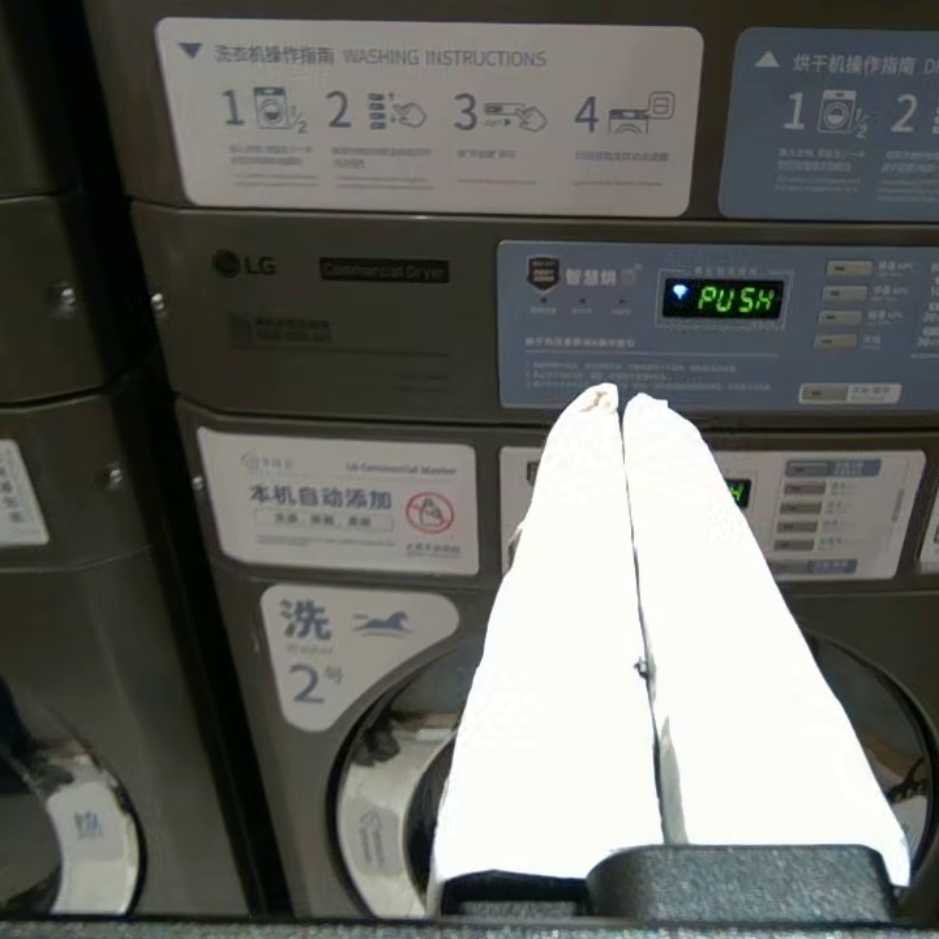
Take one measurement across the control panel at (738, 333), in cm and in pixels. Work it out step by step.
True size ≈ 10.1 cm
Opposite edges: (738, 411), (740, 245)
Size in pixels = √((740 − 738)² + (411 − 245)²) = 166 px
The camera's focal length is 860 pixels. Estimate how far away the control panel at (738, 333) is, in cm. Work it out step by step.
Distance = focal length × true size ÷ size in pixels = 860 × 10.1 ÷ 166 = 52.3 cm
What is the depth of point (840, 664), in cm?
65.3
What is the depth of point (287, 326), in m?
0.513
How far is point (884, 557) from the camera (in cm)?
59.6
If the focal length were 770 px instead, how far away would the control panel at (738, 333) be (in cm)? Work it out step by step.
Distance = focal length × true size ÷ size in pixels = 770 × 10.1 ÷ 166 = 46.8 cm
